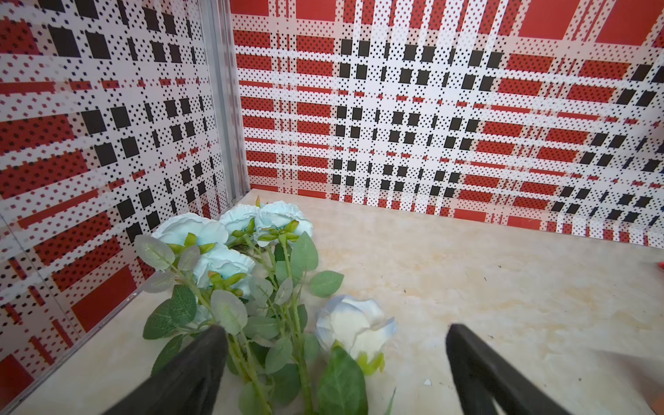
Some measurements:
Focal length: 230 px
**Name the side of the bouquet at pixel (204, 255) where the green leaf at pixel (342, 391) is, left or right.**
right

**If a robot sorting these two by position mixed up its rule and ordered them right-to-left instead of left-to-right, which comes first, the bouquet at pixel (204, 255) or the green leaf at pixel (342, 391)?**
the green leaf

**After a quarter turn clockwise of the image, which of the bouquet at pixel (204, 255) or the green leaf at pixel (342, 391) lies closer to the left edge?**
the green leaf

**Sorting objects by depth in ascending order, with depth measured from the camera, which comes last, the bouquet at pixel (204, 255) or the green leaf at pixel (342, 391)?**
the bouquet

